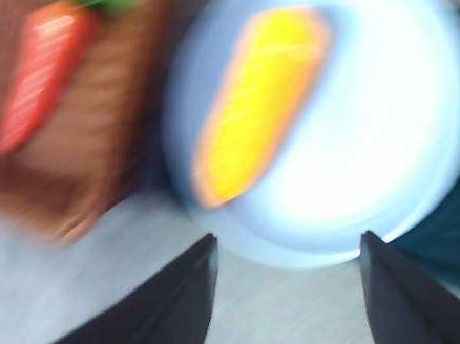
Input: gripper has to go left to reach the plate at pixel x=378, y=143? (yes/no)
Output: no
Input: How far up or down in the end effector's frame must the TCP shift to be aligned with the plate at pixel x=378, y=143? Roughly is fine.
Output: down by 37 mm
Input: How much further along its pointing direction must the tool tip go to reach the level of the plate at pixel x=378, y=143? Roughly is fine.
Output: 162 mm
